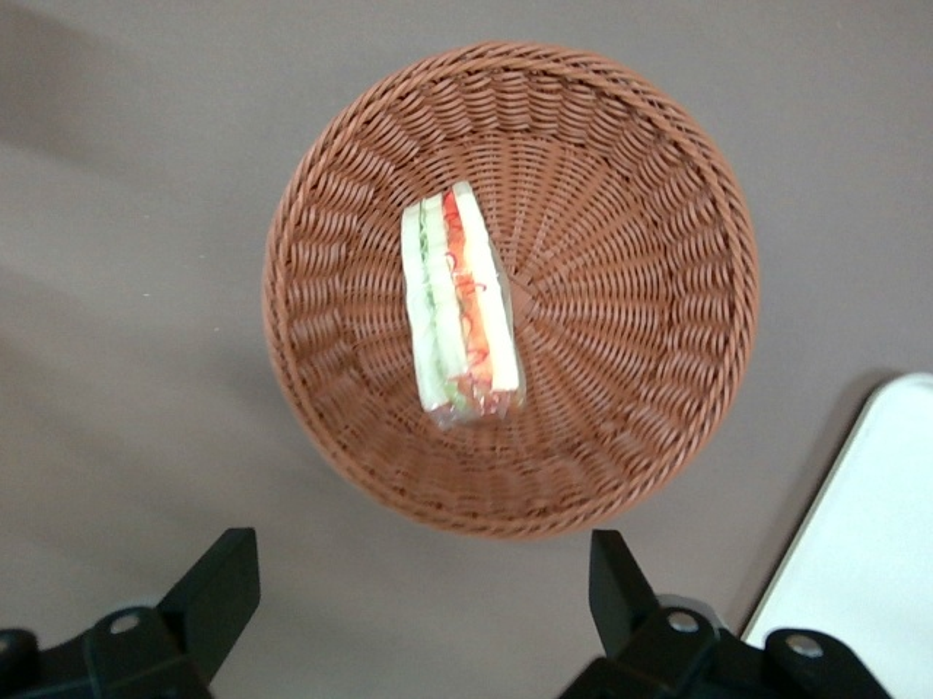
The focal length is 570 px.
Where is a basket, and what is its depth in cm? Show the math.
Location: (642, 277)
Edges: (304, 427), (718, 152)
Size in the image = sqrt((718 - 304)^2 + (427 - 152)^2) = 497 px
Actual size: about 29.2 cm
Distance = focal length * actual size / size in the image = 570 * 29.2 / 497 = 33.5 cm
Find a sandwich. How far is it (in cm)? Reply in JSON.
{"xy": [464, 306], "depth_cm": 28.6}
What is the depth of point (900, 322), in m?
0.388
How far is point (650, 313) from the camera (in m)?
0.375
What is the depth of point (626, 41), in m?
0.366
